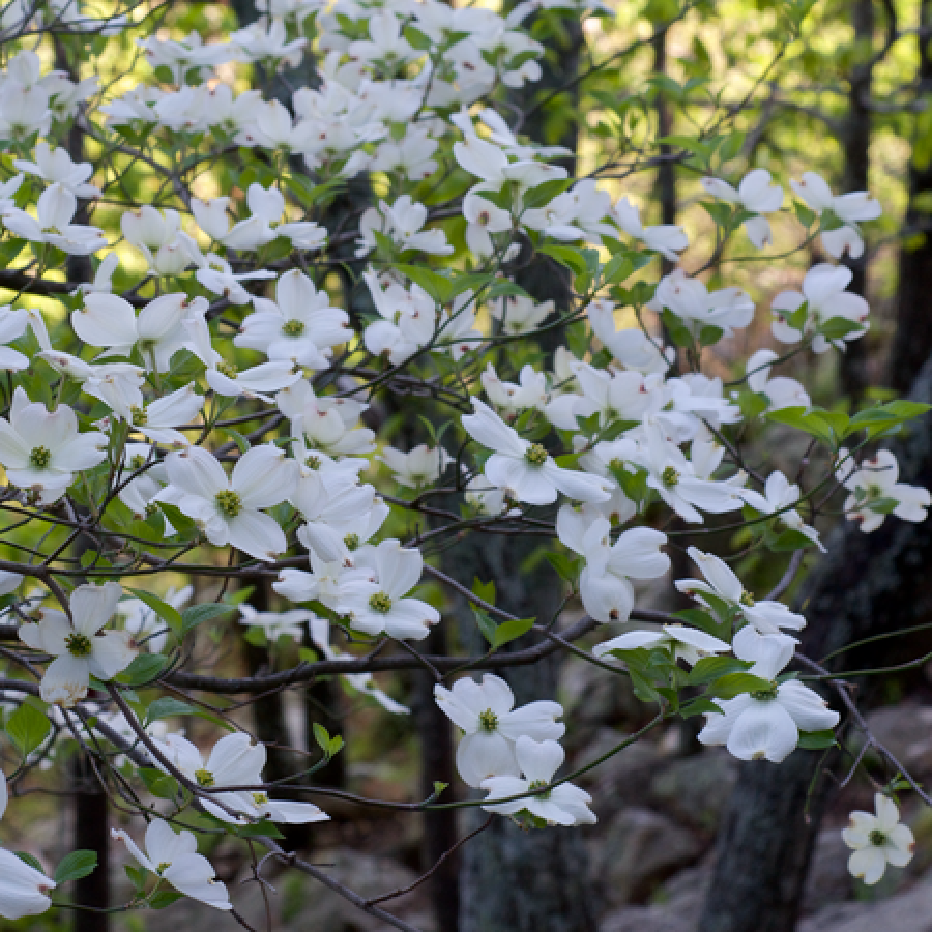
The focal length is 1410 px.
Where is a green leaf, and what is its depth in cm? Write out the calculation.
Position in the image: (814, 423)
Edge pixels: (769, 413), (846, 431)
Apparent size = √((846 - 769)² + (431 - 413)²) = 79 px
Physical size ≈ 4.1 cm
Depth = focal length · physical size / apparent size = 1410 · 4.1 / 79 = 73.2 cm
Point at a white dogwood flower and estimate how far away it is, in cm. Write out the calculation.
Position in the image: (527, 464)
Edge pixels: (462, 423), (605, 500)
Apparent size = √((605 - 462)² + (500 - 423)²) = 162 px
Physical size ≈ 8.1 cm
Depth = focal length · physical size / apparent size = 1410 · 8.1 / 162 = 70.5 cm
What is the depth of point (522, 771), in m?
0.669
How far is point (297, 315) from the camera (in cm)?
75.1
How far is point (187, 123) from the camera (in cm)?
87.2
